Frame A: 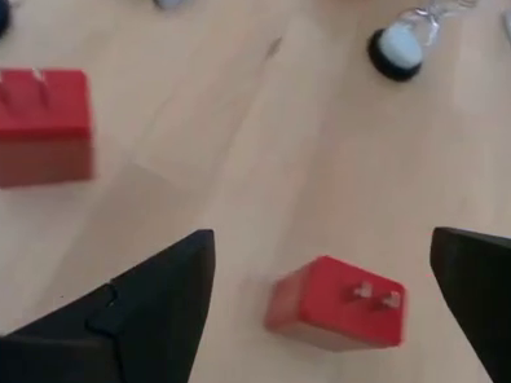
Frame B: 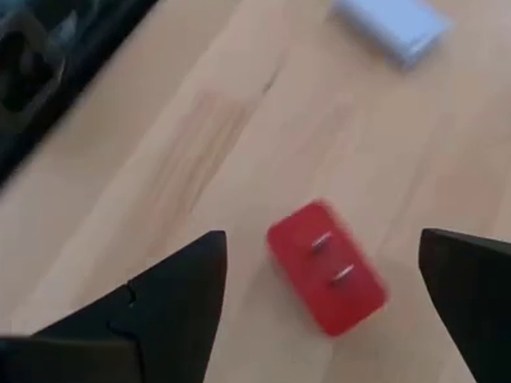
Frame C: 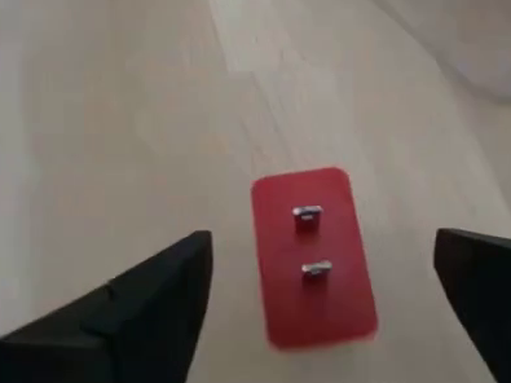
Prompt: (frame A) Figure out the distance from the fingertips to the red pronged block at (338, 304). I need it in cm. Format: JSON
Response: {"estimate_cm": 7.0}

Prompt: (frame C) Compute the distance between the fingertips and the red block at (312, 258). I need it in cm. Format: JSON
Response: {"estimate_cm": 0.6}

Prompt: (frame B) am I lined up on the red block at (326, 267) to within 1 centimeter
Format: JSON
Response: {"estimate": false}

